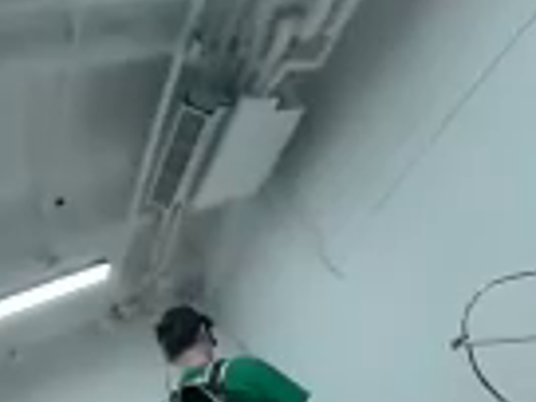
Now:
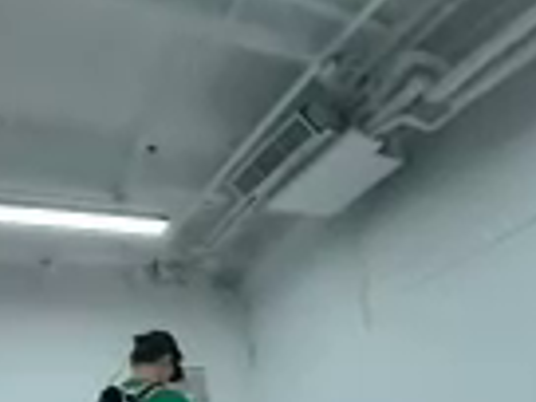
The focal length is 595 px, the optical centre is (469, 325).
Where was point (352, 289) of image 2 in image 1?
[309, 249]
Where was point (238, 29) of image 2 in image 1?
[90, 49]
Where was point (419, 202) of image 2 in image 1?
[338, 141]
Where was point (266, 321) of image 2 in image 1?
[239, 312]
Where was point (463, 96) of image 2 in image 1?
[336, 20]
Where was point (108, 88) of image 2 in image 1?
out of view
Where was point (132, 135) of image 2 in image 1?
[37, 197]
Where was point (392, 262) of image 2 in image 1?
[335, 208]
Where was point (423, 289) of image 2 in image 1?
[376, 221]
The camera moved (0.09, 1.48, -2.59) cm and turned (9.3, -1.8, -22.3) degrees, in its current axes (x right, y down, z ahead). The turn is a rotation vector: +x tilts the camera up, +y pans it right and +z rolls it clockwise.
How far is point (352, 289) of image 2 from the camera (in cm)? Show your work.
Match in image 1: (309, 249)
Lens distortion: small
Without the rotation = (309, 249) rotated by (-9.3, 1.8, 22.3) degrees = (352, 294)
Parallax in y = 294 - 289 = 5 px, too small to triangulate
Depth by eye ≈ 421.3 cm
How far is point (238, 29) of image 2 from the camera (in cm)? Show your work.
Match in image 1: (90, 49)
Lens distortion: too large to triangulate
Depth by eye ≈ 274.5 cm
